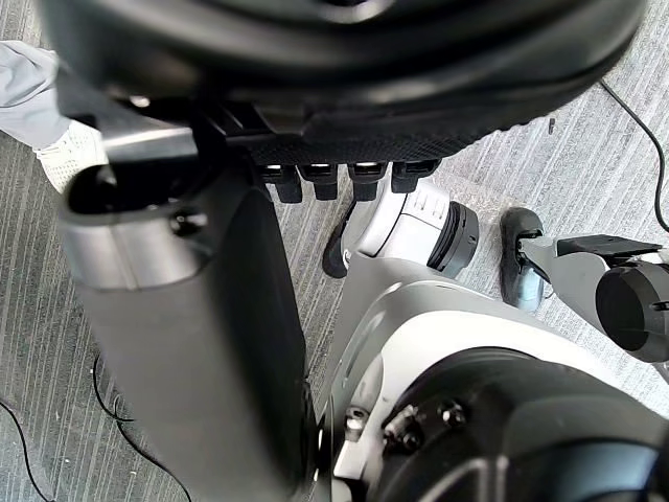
depth from camera for point [513, 145]
Answer in centimeters. Leave out the unit.

58.1

Tell me the distance from the viewpoint to point [211, 305]. Answer in centimeters. Leave out the unit.

5.1

Which is the more distant of point [61, 310] and point [535, 107]?

point [61, 310]

Work out how far point [535, 107] is from point [50, 356]. Answer in centimeters. Leave out the unit.

106.7

Camera-to-point [21, 342] range, in centimeters? Leave out the unit.

77.3

Depth of point [50, 356] from the viewer, in centimeters? Leave out the unit.

77.5

So how far away from us is point [29, 383] in this picture, in centimeters? Leave out the unit.

80.7

If you measured straight from point [29, 383] to point [211, 305] with a ruler, what would you get, in centimeters? Leave out the unit.

112.8

